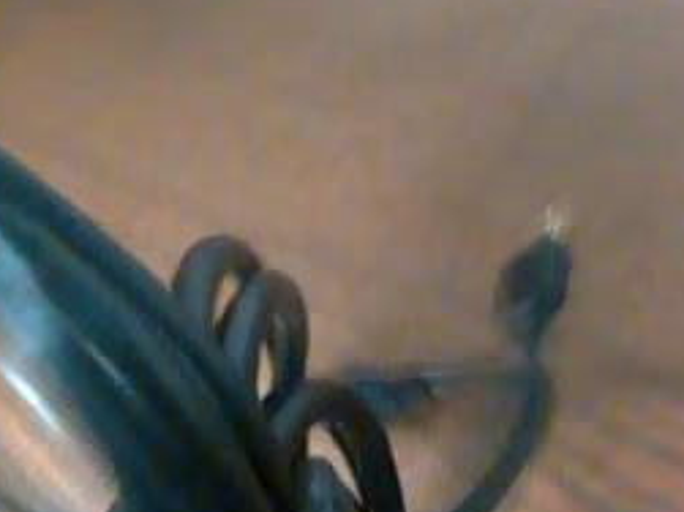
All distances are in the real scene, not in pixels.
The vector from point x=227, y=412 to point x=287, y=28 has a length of 34.9 centimetres.
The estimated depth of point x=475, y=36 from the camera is 35.0 centimetres.
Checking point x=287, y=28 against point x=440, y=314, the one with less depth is point x=440, y=314.
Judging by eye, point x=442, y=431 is 26.9 centimetres from the camera.
